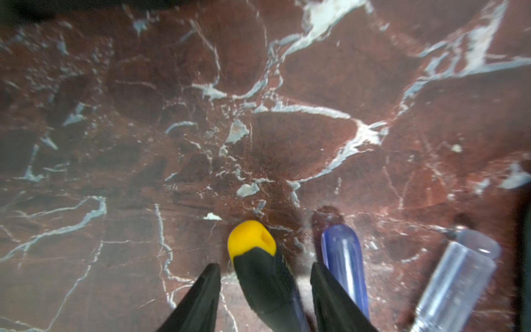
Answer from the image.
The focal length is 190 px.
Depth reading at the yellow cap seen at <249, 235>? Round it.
9 centimetres.
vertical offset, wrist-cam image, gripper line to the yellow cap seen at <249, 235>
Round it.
Up: 2 centimetres.
